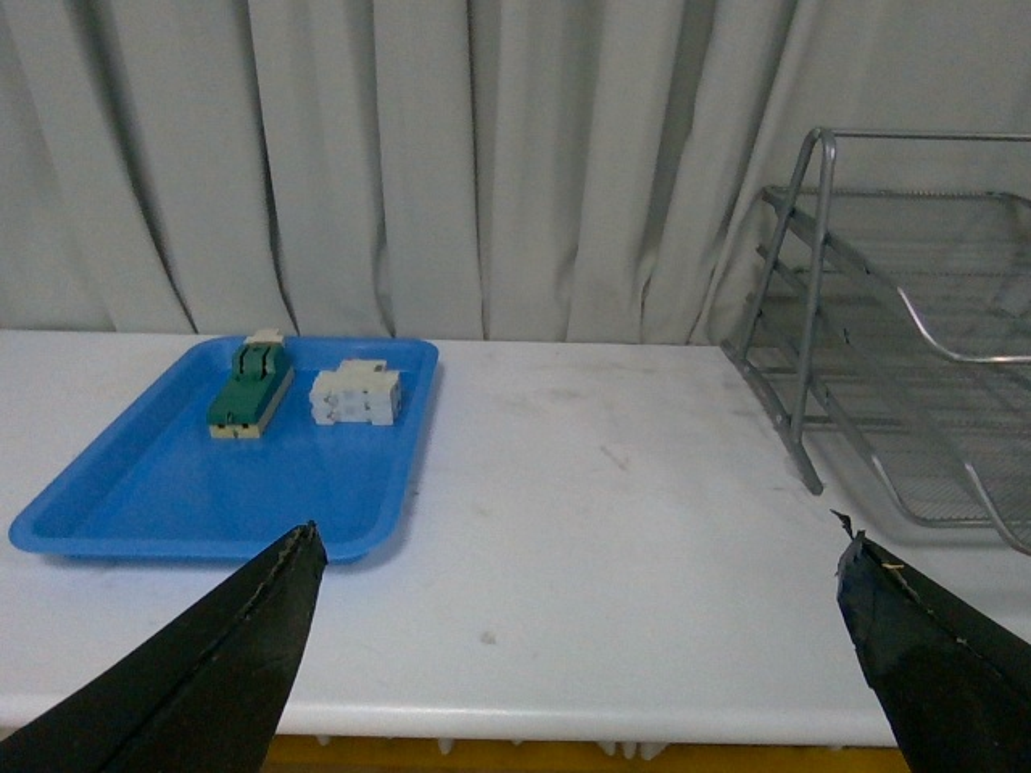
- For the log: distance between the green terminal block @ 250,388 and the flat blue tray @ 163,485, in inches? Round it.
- 5 inches
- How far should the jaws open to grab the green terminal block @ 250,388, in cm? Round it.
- 5 centimeters
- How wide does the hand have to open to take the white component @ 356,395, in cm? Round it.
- 8 centimeters
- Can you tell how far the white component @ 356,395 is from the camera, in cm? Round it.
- 58 centimeters
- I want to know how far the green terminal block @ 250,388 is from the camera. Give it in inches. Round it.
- 24 inches
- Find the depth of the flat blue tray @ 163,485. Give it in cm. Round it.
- 52 centimeters
